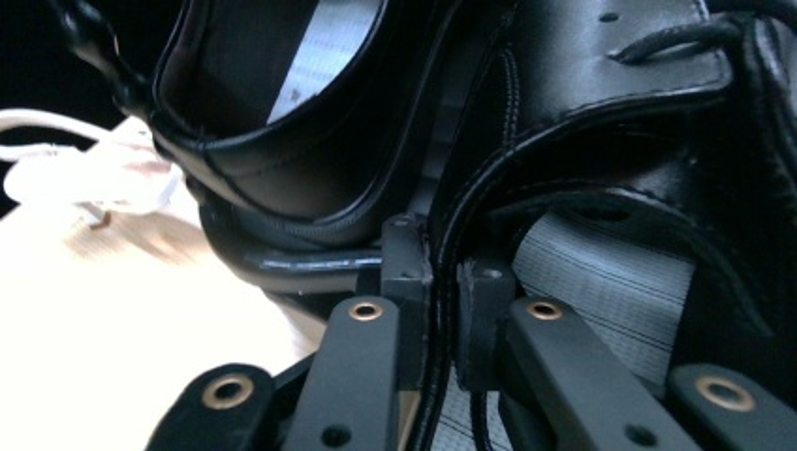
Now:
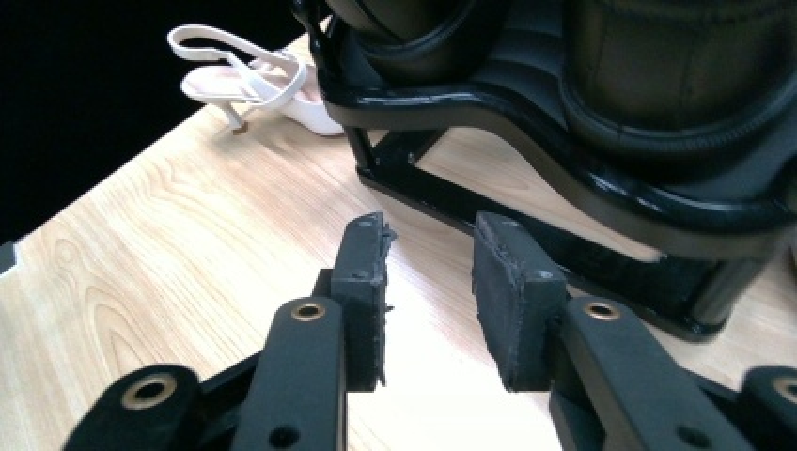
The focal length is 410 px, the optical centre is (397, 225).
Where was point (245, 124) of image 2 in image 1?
[106, 217]
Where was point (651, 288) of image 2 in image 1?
hidden
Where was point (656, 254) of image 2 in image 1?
hidden
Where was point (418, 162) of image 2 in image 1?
hidden
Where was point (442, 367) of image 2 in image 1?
out of view
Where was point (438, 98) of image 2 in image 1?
[355, 266]
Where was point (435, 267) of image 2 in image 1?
hidden
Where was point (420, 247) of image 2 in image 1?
hidden
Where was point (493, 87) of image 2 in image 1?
hidden
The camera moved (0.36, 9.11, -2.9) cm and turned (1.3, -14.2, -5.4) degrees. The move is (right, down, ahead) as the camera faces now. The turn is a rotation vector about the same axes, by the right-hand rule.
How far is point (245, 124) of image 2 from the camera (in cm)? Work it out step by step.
Match in image 1: (106, 217)
Lens distortion: small
Without the rotation = (106, 217) rotated by (-1.3, 14.2, 5.4) degrees = (240, 207)
Shift in y = 207 - 124 = 83 px
Pixels from centre = 207 - 225 = -18 px
Depth = (focal length · move down - pixels from centre · move ahead) / shift = (410 · 9.11 - (-18) · (-2.9)) / 83 = (3735.1 - 52.2) / 83 = 3682.9 / 83 = 44.4 cm
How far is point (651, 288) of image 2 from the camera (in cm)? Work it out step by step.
Match in image 1: hidden, so can't triangulate
Estimated depth ≈ 22.8 cm
